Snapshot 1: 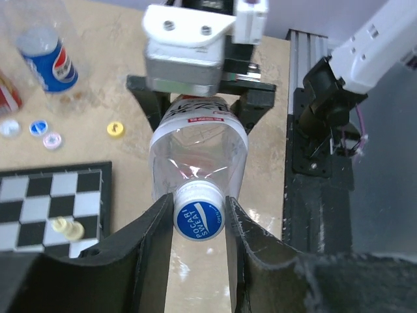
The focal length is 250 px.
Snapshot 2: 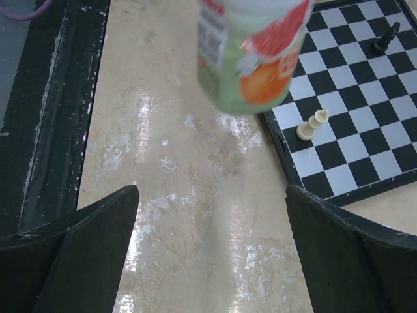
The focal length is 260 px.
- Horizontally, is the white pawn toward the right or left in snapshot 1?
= left
